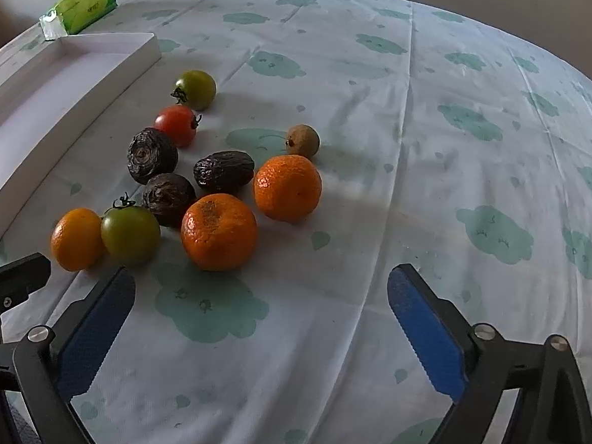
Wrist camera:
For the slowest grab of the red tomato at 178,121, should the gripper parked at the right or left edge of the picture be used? Right.
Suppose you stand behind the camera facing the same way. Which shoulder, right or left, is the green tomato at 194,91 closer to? Left.
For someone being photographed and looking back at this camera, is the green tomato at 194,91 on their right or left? Right.
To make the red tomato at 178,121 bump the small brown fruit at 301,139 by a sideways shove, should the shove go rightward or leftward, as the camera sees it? Rightward.
